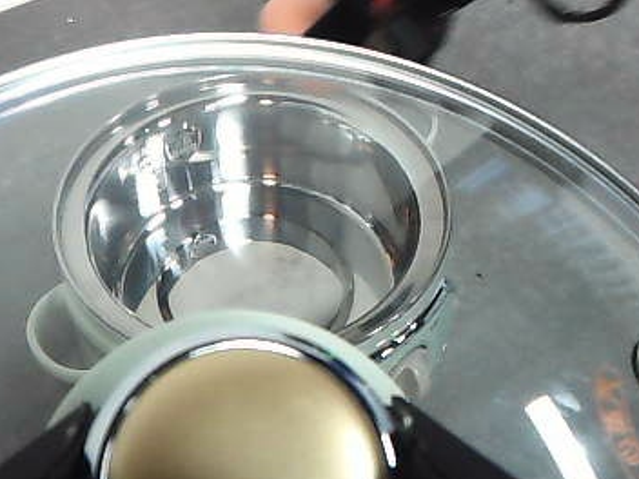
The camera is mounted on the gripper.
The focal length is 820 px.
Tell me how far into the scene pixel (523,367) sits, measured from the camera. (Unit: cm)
54.3 cm
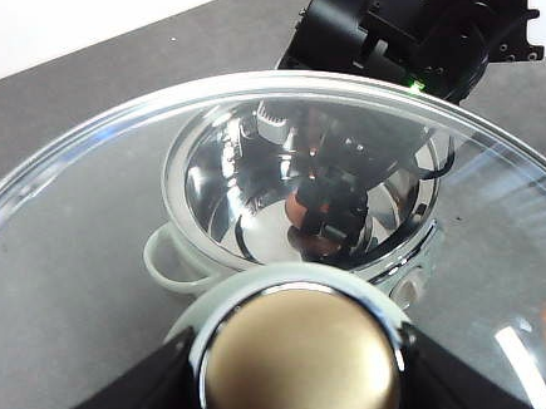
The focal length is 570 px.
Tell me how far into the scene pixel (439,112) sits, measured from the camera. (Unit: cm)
20.0 cm
